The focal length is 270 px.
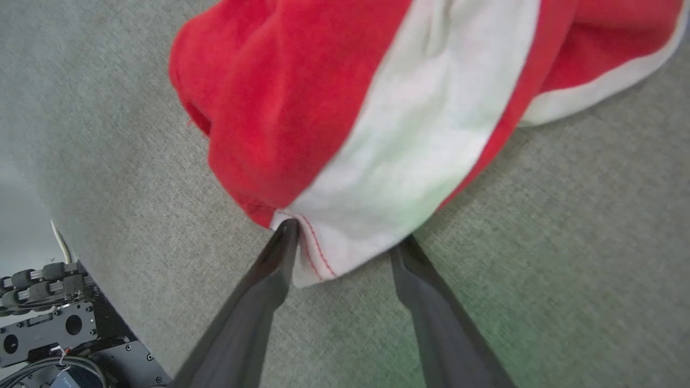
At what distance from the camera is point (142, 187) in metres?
0.121

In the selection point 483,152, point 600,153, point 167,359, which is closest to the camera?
point 483,152

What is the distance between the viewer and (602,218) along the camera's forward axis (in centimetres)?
8.8

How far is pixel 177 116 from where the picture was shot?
118 mm

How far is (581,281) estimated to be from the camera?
0.087 m

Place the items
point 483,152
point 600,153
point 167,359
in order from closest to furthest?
point 483,152
point 600,153
point 167,359

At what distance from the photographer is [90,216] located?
0.419 feet

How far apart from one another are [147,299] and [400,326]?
0.112 metres

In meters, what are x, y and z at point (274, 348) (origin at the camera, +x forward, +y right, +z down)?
(0.104, -0.027, 0.062)

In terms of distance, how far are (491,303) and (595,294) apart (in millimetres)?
34

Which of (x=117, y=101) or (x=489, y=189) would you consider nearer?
(x=489, y=189)

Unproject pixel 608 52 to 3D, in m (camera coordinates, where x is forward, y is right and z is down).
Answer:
(0.077, 0.081, -0.043)

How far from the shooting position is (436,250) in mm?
95

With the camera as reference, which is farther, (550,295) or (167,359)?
(167,359)

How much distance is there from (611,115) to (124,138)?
8.08 inches

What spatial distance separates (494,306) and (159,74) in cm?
17.0

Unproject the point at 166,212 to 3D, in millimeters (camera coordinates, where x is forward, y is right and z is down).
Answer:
(118, -79, 9)

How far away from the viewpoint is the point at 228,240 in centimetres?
11.0

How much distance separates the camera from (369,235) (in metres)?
0.080

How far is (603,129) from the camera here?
0.092m

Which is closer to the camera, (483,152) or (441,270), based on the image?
(483,152)

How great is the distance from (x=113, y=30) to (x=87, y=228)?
10.1 cm
